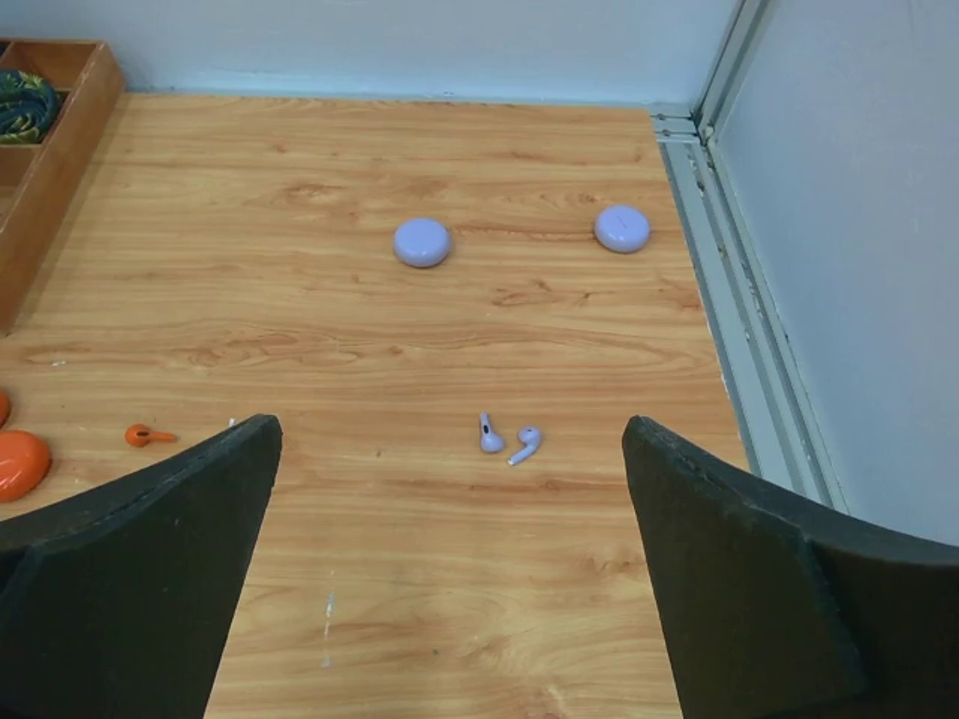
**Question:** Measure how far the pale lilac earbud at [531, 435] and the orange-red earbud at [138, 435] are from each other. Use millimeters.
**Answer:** Roughly 278mm.

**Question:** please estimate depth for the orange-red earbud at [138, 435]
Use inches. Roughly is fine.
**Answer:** Roughly 16in.

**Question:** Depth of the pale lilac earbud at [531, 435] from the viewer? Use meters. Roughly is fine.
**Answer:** Roughly 0.42m.

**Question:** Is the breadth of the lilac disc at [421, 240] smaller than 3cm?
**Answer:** No.

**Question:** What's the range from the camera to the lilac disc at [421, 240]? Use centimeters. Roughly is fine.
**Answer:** Roughly 51cm.

